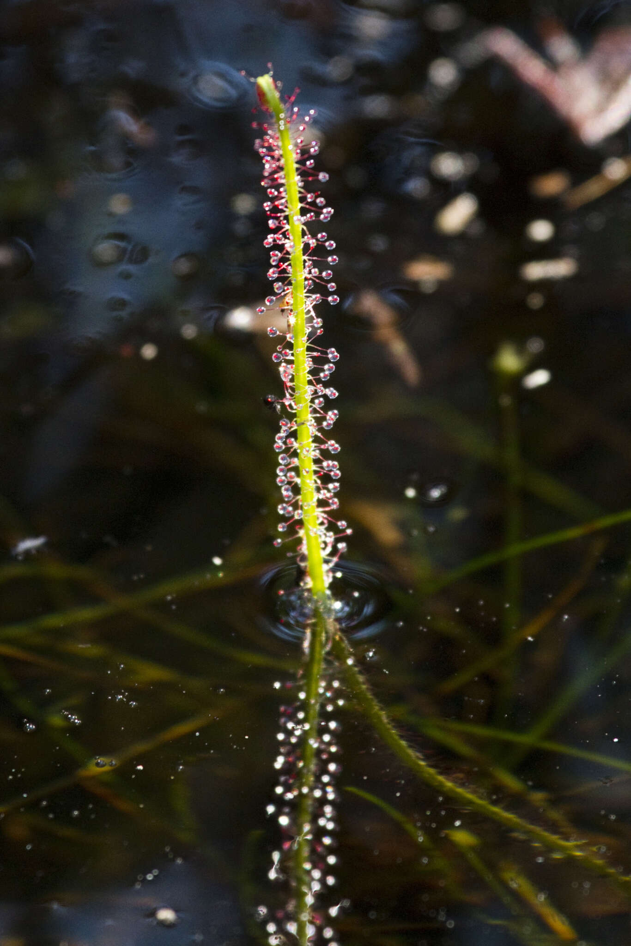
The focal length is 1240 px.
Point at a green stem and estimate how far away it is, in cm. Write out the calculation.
Position in the image: (298, 343)
Edges: (268, 75), (317, 597)
Span in the image = sqrt((317 - 268)^2 + (597 - 75)^2) = 524 px
Physical span: about 4.2 cm
Distance from the camera = focal length * physical span / span in the image = 1240 * 4.2 / 524 = 9.9 cm
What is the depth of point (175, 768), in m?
0.105
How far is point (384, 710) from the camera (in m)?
0.108
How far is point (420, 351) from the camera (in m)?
0.137
